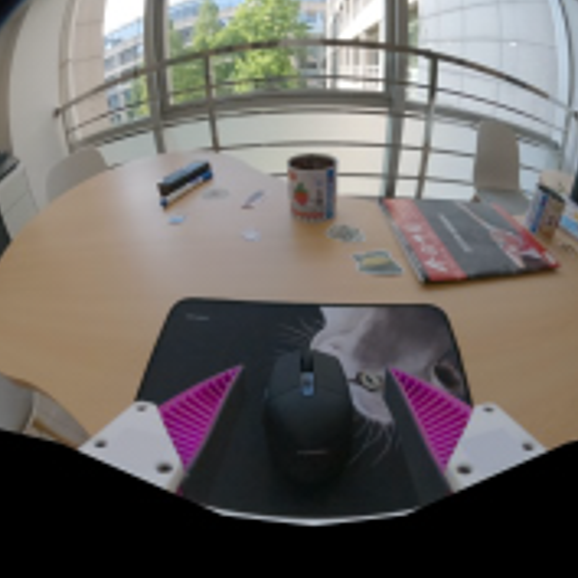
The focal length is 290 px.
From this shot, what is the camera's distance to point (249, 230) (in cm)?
41.4

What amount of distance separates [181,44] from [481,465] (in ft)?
6.618

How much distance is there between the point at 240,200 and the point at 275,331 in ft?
0.975

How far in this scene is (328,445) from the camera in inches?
6.12

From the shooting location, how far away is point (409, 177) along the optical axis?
161.9 cm

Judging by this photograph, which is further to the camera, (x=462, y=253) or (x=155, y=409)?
(x=462, y=253)

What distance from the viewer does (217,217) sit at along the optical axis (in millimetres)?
450

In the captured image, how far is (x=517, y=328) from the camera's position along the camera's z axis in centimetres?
24.6

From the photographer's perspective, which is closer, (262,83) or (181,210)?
(181,210)

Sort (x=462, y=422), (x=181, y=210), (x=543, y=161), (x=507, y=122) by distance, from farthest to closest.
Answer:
(x=543, y=161) → (x=507, y=122) → (x=181, y=210) → (x=462, y=422)

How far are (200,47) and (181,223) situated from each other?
1533 millimetres

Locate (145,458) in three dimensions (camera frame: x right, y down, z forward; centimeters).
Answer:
(-4.8, 5.6, 7.1)

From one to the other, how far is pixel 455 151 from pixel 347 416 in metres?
1.885

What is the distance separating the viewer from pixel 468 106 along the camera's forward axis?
4.140 ft

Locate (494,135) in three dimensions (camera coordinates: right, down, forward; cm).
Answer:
(102.1, -75.6, 99.1)

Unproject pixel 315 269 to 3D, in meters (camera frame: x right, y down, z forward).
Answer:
(0.031, -0.023, 0.342)

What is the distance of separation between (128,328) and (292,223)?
271 millimetres

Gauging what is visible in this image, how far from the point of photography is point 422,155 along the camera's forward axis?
1.481m

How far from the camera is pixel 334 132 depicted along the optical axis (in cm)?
151.3

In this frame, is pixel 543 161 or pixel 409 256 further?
pixel 543 161

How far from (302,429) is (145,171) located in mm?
793

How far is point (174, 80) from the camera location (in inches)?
52.60

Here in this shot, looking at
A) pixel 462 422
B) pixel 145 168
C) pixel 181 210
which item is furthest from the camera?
pixel 145 168
